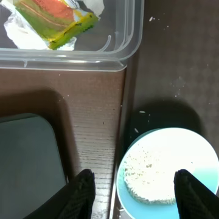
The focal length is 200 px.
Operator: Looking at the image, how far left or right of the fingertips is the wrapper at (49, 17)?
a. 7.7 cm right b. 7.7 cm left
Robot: b
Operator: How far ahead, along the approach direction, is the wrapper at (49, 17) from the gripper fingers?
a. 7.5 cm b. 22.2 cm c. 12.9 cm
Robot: c
